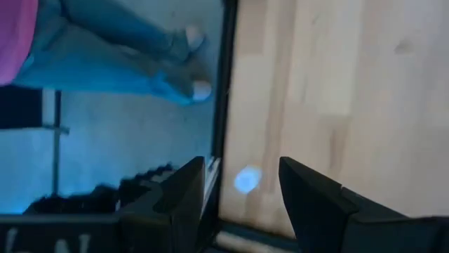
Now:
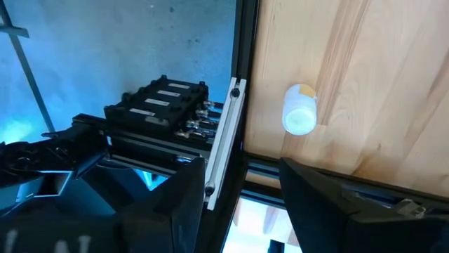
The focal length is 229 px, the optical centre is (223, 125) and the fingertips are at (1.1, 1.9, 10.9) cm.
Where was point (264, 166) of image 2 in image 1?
[234, 228]
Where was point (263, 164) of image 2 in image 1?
[233, 226]
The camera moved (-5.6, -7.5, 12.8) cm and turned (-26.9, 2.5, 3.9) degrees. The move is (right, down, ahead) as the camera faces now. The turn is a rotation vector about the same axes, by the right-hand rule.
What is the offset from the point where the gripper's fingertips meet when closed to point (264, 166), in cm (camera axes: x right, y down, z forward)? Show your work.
In image 1: (234, 228)
Lens distortion: small
With the camera's turn undone = (234, 228) rotated by (26.9, -2.5, -3.9) degrees = (226, 114)
Parallax in y = 114 - 166 = -52 px
Pixels from centre = 114 - 125 = -11 px
Depth = (focal length * move down - pixels from centre * move ahead) / parallax = (229 * (-7.5) - (-11) * 12.8) / (-52) = (-1717.5 - (-140.8)) / (-52) = -1576.7 / (-52) = 30.3 cm
Right of the camera = (x - centre x) * depth / focal length = (264 - 223) * 30.3 / 229 = 5.4 cm
Down from the camera = (y - centre y) * depth / focal length = (166 - 125) * 30.3 / 229 = 5.4 cm
From the fingertips = (right, down, depth) - fingertips = (5.4, 5.4, 30.3) - (1.1, 1.9, 10.9) = (4.3, 3.5, 19.4) cm
Between the fingers? no
